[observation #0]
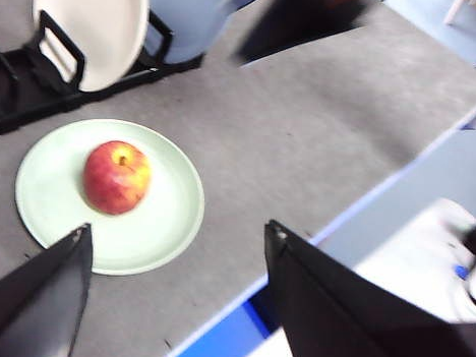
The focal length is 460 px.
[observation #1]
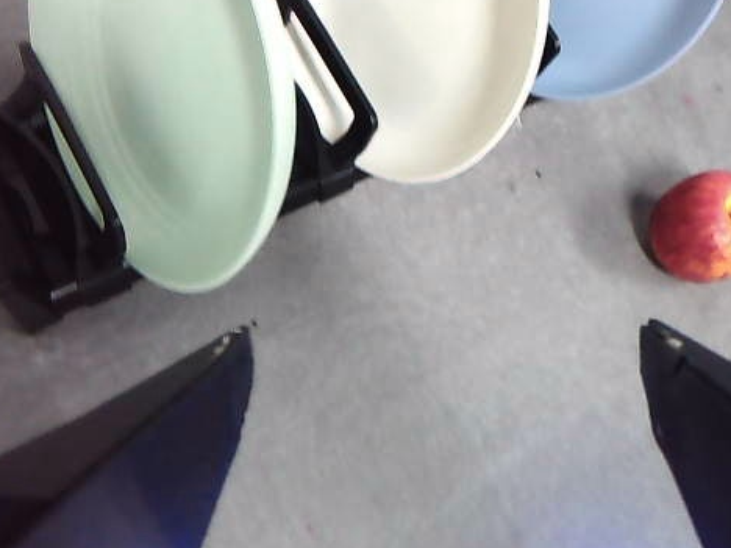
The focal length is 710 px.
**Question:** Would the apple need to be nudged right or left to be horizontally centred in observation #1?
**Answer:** left

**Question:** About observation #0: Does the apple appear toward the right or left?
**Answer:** left

